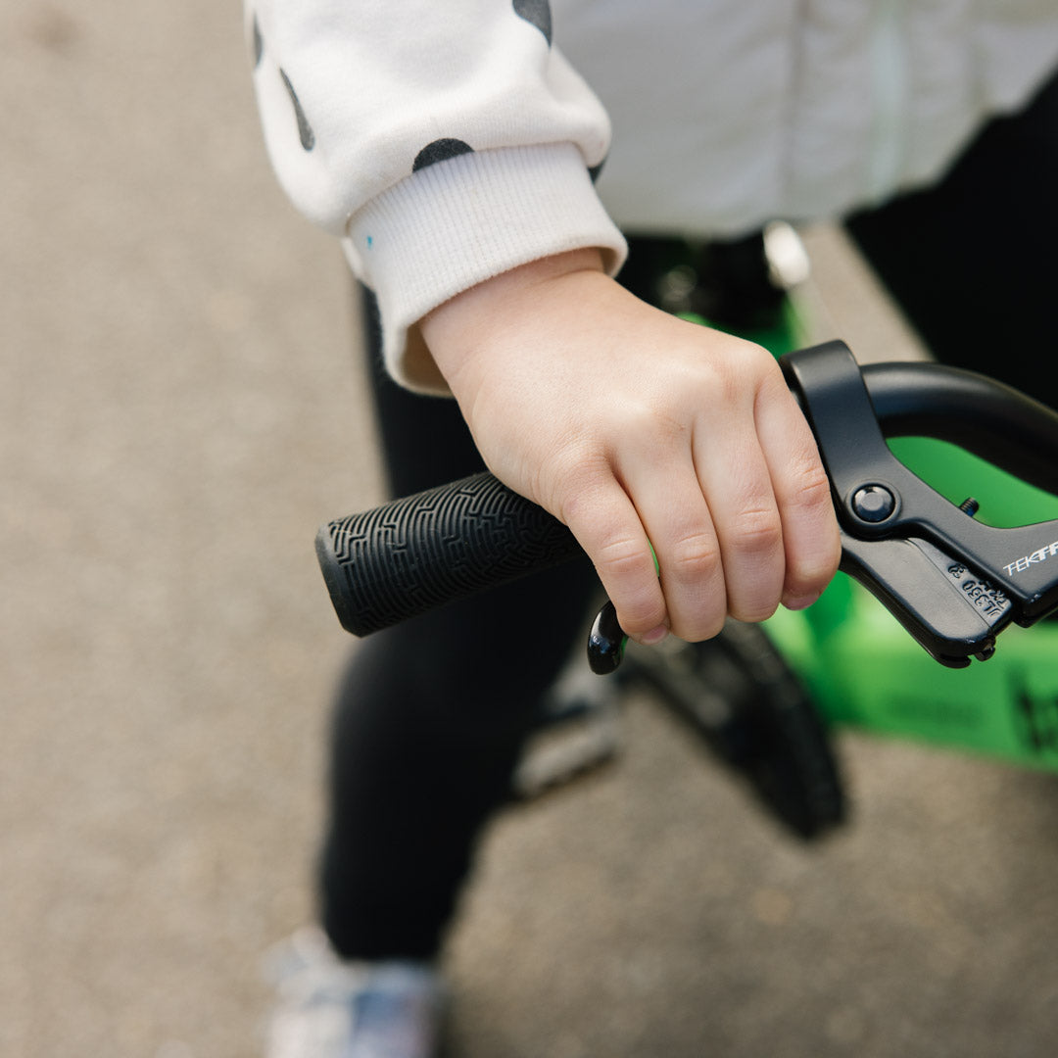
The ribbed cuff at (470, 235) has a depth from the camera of 42.6 cm.
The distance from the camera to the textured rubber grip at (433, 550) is 40.0 cm.
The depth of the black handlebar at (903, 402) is 41.0 cm.
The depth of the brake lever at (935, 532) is 39.6 cm.
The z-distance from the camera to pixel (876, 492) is 39.9 cm.
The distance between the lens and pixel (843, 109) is 55.7 cm.
